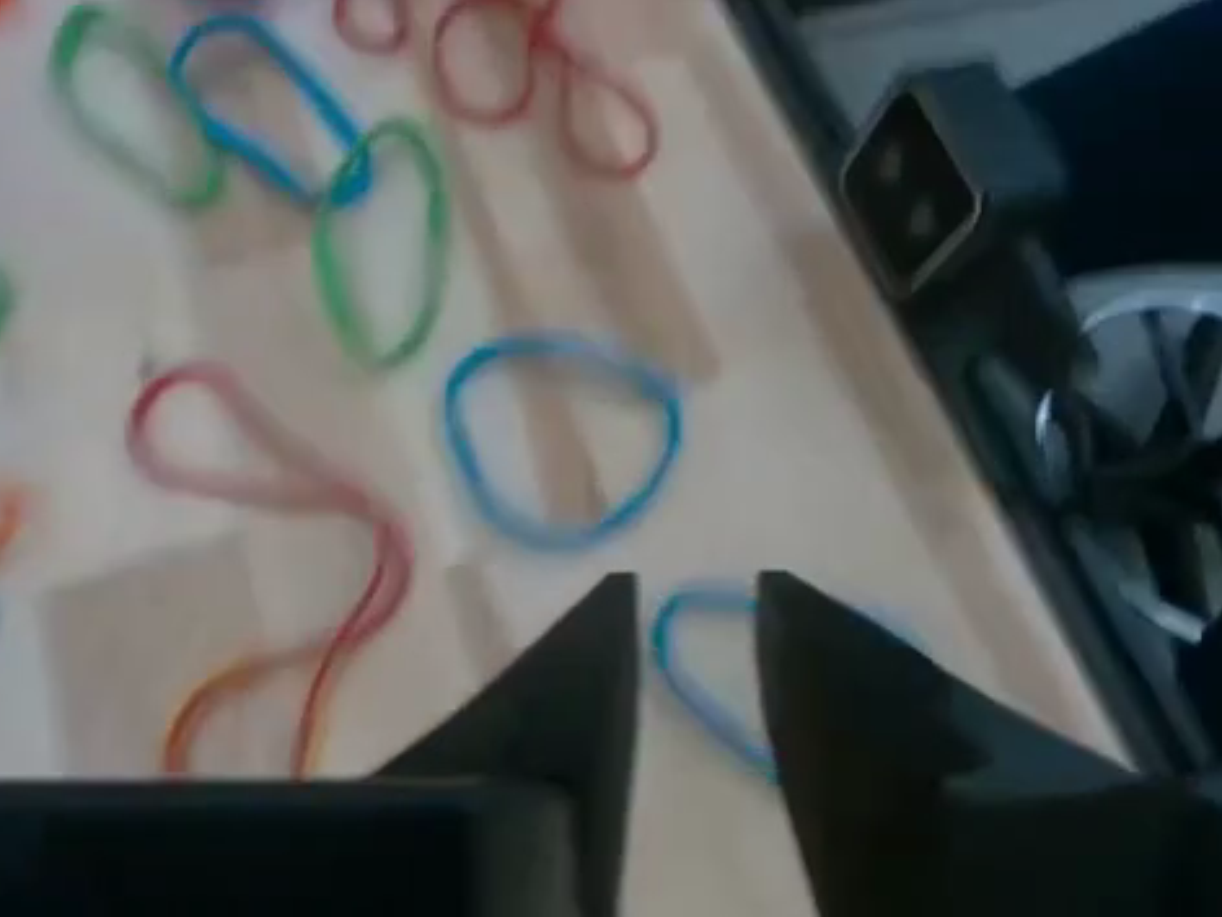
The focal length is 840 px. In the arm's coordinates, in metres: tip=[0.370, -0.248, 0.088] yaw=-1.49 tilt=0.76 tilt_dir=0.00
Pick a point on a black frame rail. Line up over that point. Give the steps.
Black frame rail: at (1000, 431)
Going straight down, the gripper lands at: (641, 703)
Gap right in the image: about 0.101 m
Gap up in the image: about 0.073 m
Image right, in the arm's axes = (cos(yaw), sin(yaw)) = (cos(-1.49), sin(-1.49)) = (0.081, -0.997)
Image up, in the arm's axes = (-sin(yaw), cos(yaw)) = (0.997, 0.081)
Move = gap right * image right + gap up * image up = 0.101 * (0.081, -0.997) + 0.073 * (0.997, 0.081) = (0.081, -0.095) m
Target = tip + move = (0.370, -0.248) + (0.081, -0.095) = (0.451, -0.343) m
Length of the move = sqrt(0.081^2 + (-0.095)^2) = 0.125 m
Already lined up (within 0.02 m)? 0.125 >= 0.02, so no
